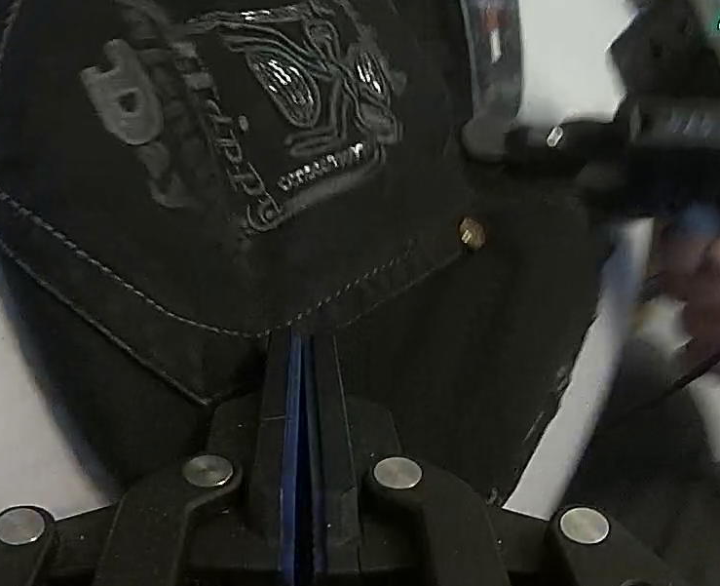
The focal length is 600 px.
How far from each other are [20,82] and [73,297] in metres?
0.04

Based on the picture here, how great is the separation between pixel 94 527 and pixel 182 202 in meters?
0.07

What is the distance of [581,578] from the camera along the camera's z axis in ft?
0.20

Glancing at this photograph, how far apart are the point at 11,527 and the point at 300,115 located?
0.12 m

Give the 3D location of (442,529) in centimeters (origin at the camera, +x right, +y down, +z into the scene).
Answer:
(1.0, 2.9, 6.9)

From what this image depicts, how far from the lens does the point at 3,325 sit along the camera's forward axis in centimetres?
10.9

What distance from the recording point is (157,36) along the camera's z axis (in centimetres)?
12.5

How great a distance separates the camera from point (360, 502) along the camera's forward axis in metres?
0.08

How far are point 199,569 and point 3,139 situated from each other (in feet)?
0.29

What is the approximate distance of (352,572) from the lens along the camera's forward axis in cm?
6.7

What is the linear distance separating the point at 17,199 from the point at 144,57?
44 millimetres

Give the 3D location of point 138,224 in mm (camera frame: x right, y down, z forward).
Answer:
(-43, -13, 113)

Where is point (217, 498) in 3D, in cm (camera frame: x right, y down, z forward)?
(-1.7, 2.7, 7.3)

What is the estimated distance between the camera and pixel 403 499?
74 mm

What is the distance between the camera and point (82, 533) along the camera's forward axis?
0.07 m

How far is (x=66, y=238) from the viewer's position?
0.348ft

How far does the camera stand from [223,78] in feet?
0.45
